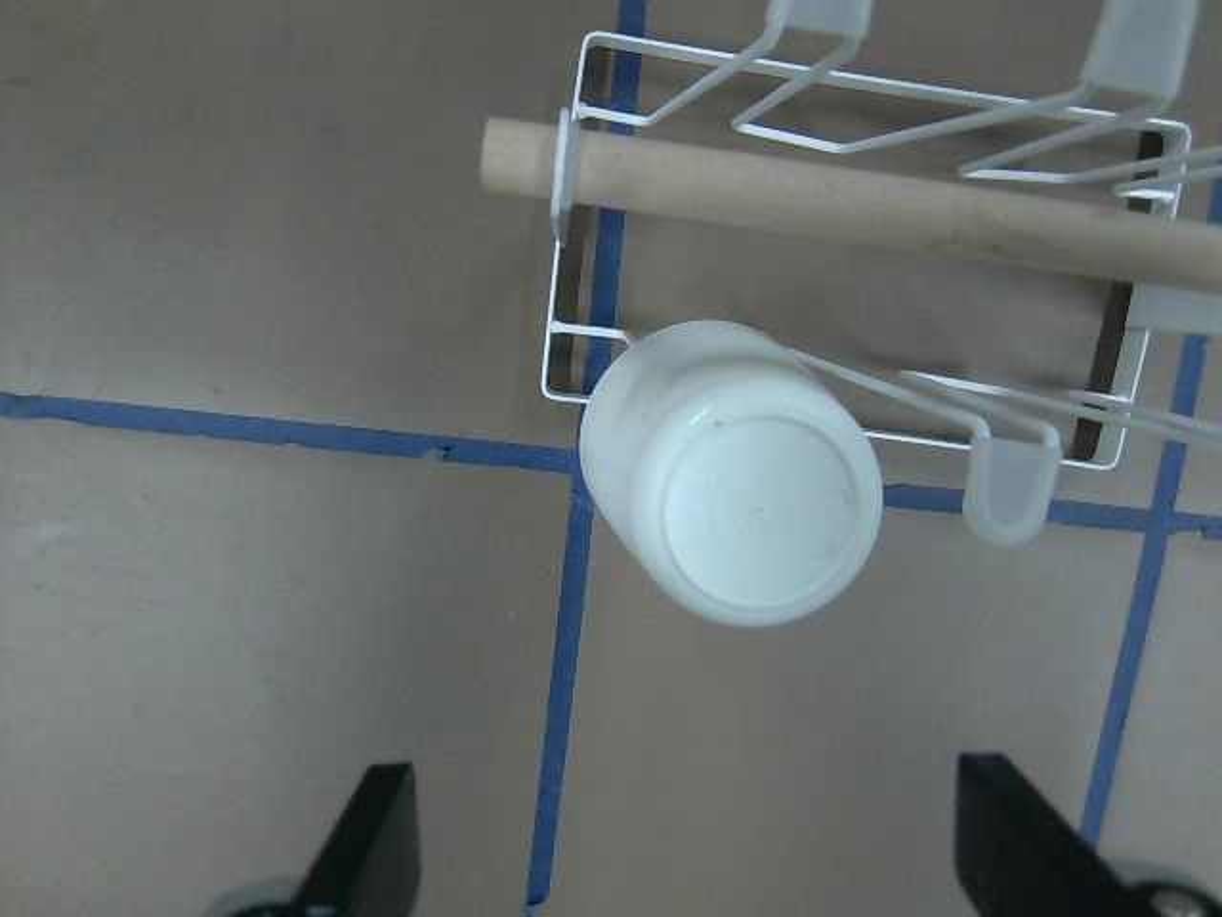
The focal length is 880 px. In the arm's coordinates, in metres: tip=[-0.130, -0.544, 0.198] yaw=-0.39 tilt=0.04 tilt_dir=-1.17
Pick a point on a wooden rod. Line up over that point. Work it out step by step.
Wooden rod: at (860, 199)
Where the gripper would land: (631, 541)
Offset right in the image ≈ 0.037 m
Offset up in the image ≈ 0.106 m
Image right, in the arm's axes = (cos(yaw), sin(yaw)) = (cos(-0.39), sin(-0.39)) = (0.925, -0.380)
Image up, in the arm's axes = (-sin(yaw), cos(yaw)) = (0.380, 0.925)
Move = offset right * image right + offset up * image up = 0.037 * (0.925, -0.380) + 0.106 * (0.380, 0.925) = (0.075, 0.084) m
Goal = tip + move = (-0.130, -0.544) + (0.075, 0.084) = (-0.055, -0.460) m
Distance to move = sqrt(0.075^2 + 0.084^2) = 0.113 m
Lined up to begin with (within 0.02 m)? 0.113 >= 0.02, so no
